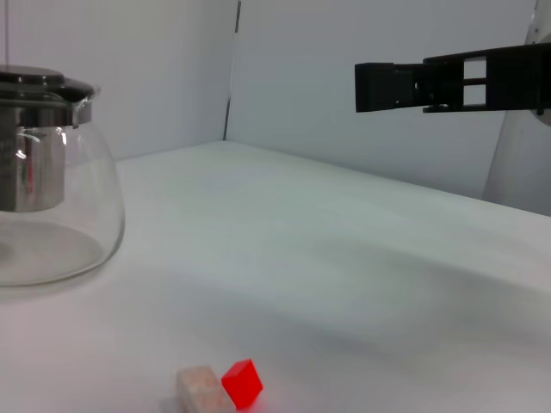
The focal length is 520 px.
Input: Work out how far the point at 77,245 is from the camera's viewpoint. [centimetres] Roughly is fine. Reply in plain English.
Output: The range from the camera to the point at 77,245 is 34 centimeters.
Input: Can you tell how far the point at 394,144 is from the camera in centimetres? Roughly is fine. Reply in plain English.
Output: The z-distance from the camera to the point at 394,144 is 76 centimeters.
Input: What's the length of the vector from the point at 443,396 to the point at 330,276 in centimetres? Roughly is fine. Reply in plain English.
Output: A string stretched from the point at 443,396 to the point at 330,276 would measure 14 centimeters.
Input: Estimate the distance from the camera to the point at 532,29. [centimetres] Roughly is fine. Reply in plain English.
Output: The point at 532,29 has a depth from the camera of 67 centimeters.
